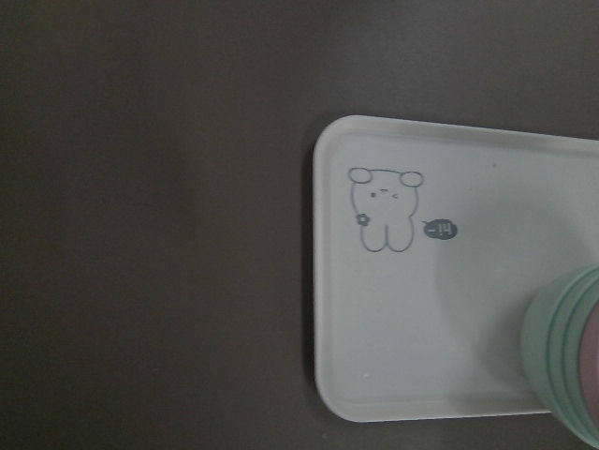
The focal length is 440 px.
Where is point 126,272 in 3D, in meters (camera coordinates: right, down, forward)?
(-0.116, 0.030, 0.292)

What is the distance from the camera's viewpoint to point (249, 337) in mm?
306

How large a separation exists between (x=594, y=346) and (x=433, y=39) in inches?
9.67

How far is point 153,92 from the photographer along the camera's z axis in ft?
0.982

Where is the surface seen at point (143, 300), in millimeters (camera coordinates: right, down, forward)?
(-105, 49, 294)

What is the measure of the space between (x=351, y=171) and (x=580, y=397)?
0.670 ft

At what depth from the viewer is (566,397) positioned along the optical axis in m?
0.270

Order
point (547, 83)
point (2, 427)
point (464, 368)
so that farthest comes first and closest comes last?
point (547, 83) > point (464, 368) > point (2, 427)

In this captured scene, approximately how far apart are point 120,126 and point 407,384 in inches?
10.91

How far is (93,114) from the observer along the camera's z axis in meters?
0.291

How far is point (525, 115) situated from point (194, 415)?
1.133 ft

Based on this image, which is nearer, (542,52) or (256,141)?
(256,141)

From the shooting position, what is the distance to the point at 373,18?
335mm

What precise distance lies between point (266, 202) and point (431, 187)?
129 millimetres

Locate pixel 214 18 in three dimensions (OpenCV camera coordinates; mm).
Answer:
(-61, -149, 310)

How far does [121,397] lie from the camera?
288 millimetres

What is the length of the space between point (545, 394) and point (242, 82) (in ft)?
0.984

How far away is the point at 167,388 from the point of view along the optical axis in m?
0.294

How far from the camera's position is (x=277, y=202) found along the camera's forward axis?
0.314 metres

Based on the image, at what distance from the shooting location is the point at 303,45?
32.3 centimetres

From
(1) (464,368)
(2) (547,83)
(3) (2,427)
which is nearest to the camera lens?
(3) (2,427)

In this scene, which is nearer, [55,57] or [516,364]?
[55,57]

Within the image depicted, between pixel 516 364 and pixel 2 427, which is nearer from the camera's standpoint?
pixel 2 427
